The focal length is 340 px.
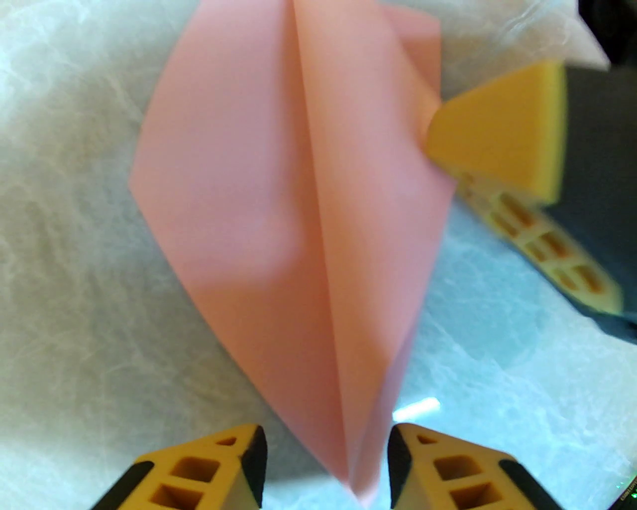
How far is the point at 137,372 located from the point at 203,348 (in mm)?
25

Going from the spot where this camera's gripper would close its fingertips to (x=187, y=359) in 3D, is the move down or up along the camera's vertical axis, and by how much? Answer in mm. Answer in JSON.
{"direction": "up", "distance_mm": 18}

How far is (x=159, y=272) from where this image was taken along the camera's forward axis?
9.3 centimetres

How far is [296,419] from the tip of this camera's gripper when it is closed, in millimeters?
9

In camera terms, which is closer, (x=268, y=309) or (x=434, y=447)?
(x=434, y=447)

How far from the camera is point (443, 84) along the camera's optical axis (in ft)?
0.356

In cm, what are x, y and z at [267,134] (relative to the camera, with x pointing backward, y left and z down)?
(-9.8, 1.6, -4.1)

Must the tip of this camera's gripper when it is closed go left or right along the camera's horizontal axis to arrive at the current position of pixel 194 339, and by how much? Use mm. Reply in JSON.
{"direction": "left", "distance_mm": 32}

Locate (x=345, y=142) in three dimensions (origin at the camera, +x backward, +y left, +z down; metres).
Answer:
(-0.101, -0.009, -0.040)

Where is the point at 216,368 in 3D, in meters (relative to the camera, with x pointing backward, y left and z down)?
(-0.096, 0.031, 0.031)

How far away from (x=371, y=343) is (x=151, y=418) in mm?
78

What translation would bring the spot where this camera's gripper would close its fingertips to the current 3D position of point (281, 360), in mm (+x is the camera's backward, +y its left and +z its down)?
(-7, 6, -18)

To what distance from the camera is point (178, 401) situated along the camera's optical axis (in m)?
0.093

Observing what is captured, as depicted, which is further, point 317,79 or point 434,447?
point 317,79

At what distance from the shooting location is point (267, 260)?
0.322ft

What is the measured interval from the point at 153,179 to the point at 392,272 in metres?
0.081

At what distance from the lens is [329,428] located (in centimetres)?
10.1

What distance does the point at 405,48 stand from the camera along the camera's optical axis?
0.106m

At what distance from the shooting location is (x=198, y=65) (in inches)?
3.69

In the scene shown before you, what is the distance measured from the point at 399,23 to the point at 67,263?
155 millimetres

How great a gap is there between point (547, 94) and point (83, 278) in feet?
0.439

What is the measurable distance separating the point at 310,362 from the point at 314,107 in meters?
0.081

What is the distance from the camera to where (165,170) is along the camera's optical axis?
0.305 feet

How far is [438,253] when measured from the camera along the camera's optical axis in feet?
0.352
